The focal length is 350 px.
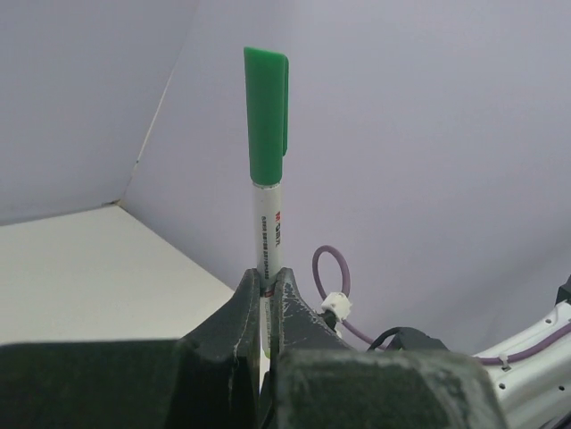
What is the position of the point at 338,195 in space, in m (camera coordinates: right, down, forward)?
(0.100, -0.046, 0.715)

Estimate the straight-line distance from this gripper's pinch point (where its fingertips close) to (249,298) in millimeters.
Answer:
41

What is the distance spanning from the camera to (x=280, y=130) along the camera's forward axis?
0.10 m

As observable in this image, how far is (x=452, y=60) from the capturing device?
611 mm

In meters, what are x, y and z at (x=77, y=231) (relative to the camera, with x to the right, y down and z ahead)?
(-0.416, 0.026, 0.673)

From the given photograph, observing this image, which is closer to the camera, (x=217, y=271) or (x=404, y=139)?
(x=404, y=139)

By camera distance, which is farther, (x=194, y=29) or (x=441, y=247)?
(x=194, y=29)

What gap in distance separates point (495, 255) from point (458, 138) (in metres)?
0.23

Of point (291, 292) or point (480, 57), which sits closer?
point (291, 292)

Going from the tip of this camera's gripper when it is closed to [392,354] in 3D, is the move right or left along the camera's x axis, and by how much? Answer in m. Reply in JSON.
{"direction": "right", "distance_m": 0.019}

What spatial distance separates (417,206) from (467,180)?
99mm

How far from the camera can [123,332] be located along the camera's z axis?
0.52 meters

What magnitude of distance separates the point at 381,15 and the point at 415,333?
0.58 metres

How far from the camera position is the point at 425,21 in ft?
2.02

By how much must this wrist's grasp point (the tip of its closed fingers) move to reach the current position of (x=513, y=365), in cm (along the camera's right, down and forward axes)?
(24.1, 13.0, 20.9)

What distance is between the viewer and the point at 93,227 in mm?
707

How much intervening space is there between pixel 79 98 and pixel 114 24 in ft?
0.48

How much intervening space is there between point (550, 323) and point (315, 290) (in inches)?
17.62

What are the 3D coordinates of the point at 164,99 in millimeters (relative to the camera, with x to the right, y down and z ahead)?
(-296, -277, 814)

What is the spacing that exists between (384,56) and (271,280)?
63.7 cm

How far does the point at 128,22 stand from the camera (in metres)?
0.63

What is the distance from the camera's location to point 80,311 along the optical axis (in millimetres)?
515

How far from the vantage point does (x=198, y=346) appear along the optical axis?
0.232ft

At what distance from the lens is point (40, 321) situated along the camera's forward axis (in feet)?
1.53

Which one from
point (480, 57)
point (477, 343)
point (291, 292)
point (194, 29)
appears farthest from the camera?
point (194, 29)

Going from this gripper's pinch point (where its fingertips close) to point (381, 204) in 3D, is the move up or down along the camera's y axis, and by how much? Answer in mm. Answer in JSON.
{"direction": "up", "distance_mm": 51}

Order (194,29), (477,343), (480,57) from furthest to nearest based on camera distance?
(194,29)
(477,343)
(480,57)
